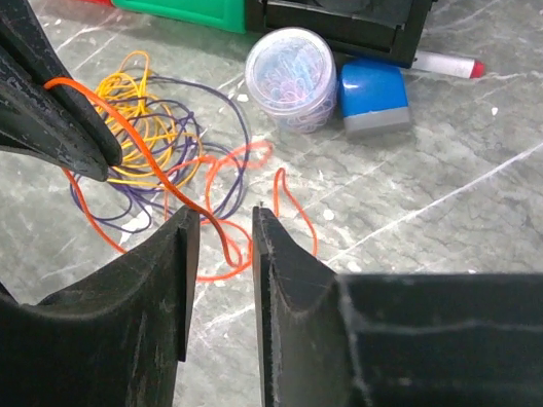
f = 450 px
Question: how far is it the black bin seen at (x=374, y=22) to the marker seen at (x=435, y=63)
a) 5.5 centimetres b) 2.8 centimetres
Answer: a) 5.5 centimetres

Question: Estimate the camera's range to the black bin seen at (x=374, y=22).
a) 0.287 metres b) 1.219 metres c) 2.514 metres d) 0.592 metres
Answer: a) 0.287 metres

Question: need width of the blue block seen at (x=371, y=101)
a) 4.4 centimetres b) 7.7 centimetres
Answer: a) 4.4 centimetres

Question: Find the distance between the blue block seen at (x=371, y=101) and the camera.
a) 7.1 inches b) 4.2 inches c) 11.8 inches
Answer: c) 11.8 inches

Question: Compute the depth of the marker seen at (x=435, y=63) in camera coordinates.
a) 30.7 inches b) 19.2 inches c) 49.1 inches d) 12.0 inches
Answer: d) 12.0 inches

